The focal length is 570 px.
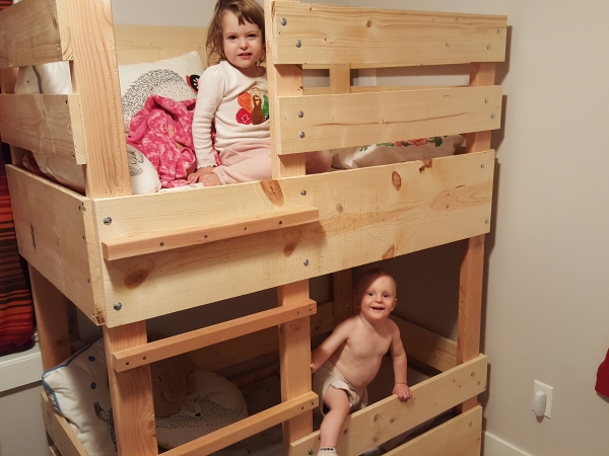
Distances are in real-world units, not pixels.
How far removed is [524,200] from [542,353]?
46 centimetres

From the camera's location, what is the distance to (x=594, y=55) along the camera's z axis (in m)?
1.41

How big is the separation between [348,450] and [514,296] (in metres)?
0.69

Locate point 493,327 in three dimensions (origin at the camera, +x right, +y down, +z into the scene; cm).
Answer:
(60, 32, 180)

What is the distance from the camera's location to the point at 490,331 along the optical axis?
181 cm

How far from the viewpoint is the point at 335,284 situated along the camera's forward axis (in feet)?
7.58

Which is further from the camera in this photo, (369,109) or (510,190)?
(510,190)

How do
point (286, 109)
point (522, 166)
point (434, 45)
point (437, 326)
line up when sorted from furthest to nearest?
point (437, 326)
point (522, 166)
point (434, 45)
point (286, 109)

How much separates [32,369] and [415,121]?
1.29 metres

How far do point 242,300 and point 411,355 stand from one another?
0.66 m

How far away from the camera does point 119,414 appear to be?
43.3 inches

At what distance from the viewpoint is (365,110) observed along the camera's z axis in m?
1.27

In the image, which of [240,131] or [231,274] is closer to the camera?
[231,274]

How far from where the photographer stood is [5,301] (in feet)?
5.39

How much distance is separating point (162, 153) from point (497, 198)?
0.99 meters

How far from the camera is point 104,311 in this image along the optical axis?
3.36 feet

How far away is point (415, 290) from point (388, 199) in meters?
0.82

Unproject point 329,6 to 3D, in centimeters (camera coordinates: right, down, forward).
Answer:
(5, -45, 117)

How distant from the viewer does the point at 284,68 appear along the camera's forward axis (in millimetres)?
1144

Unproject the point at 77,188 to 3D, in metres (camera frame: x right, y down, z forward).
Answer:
(-0.45, -0.08, 1.13)

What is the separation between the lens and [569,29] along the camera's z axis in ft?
4.75

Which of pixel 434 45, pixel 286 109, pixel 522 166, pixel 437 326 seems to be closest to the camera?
pixel 286 109

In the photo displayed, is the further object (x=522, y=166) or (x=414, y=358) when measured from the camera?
(x=414, y=358)
